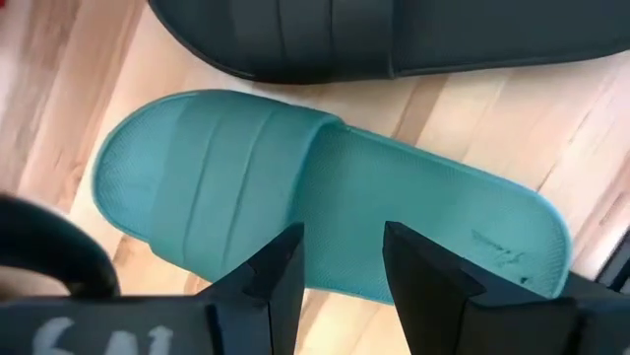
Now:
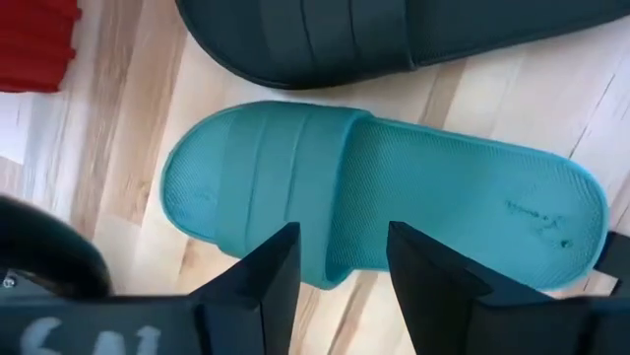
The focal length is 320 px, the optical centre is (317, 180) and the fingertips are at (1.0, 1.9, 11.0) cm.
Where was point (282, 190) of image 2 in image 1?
[232, 192]
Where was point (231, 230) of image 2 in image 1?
[169, 229]
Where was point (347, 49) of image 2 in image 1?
[323, 46]
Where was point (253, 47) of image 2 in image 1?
[217, 28]
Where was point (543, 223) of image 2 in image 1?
[506, 257]
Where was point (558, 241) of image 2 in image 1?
[518, 276]
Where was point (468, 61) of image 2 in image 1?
[449, 78]
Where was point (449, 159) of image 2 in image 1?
[418, 180]
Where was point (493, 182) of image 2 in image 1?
[461, 210]
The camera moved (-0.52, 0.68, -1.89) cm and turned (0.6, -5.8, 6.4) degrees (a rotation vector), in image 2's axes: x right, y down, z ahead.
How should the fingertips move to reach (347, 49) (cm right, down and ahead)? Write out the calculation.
Same point in image 1: (323, 46)
Lens distortion: small
Without the rotation = (323, 46) rotated by (-0.6, 5.8, -6.4) degrees = (341, 48)
Disparity in x = 341 - 347 = -6 px, too small to triangulate
Depth by eye ~ 15.7 cm
Right of the camera = (x - centre x) * depth / focal length = (347 - 317) * 15.7 / 320 = 1.5 cm
Down from the camera = (y - centre y) * depth / focal length = (49 - 180) * 15.7 / 320 = -6.4 cm
From the fingertips = (right, down, depth) - fingertips = (1.5, -6.4, 15.7) - (1.0, 1.9, 11.0) = (0.5, -8.3, 4.7) cm
Between the fingers? no
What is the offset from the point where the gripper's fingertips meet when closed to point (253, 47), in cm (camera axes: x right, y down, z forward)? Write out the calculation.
Same point in image 1: (217, 28)
Lens distortion: small
Without the rotation = (217, 28) rotated by (-0.6, 5.8, -6.4) degrees = (236, 46)
Disparity in x = 236 - 253 = -17 px
Pixels from centre = 236 - 317 = -81 px
Depth = (focal length * move right - pixels from centre * move ahead) / disparity = (320 * (-0.52) - (-81) * (-1.89)) / (-17) = (-166.4 - 153.09) / (-17) = -319.49 / (-17) = 18.8 cm
Right of the camera = (x - centre x) * depth / focal length = (253 - 317) * 18.8 / 320 = -3.8 cm
Down from the camera = (y - centre y) * depth / focal length = (47 - 180) * 18.8 / 320 = -7.8 cm
From the fingertips = (right, down, depth) - fingertips = (-3.8, -7.8, 18.8) - (1.0, 1.9, 11.0) = (-4.8, -9.7, 7.8) cm
Between the fingers? no
